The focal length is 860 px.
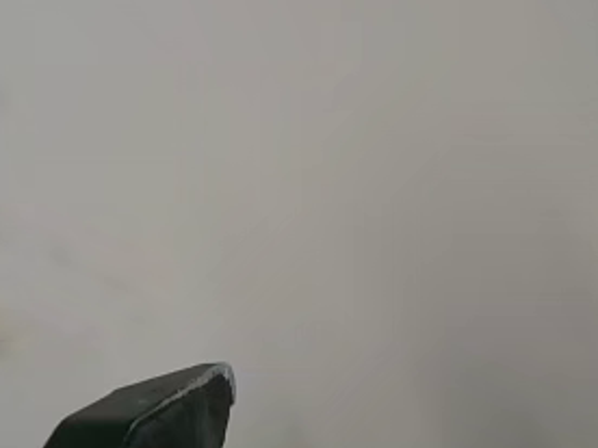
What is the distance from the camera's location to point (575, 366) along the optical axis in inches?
5.54

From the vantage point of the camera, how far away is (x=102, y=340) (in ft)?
0.488

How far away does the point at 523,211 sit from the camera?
151 mm

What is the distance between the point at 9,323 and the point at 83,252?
0.017 meters

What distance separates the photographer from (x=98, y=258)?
0.154m

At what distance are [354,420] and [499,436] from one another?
0.025 meters

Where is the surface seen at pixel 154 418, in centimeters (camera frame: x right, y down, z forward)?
(-1.3, 1.8, 7.8)

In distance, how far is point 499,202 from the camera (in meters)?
0.152

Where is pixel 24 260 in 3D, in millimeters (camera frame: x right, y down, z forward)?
(-46, 7, 155)

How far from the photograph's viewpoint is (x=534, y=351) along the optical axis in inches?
5.59

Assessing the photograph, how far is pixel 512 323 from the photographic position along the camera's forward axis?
14.4 centimetres

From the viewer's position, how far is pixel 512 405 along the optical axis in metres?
0.139

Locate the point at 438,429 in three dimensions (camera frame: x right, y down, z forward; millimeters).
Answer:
(23, 34, 138)

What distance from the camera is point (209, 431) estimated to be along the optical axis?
9.5cm

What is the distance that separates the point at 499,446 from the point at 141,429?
0.261 ft
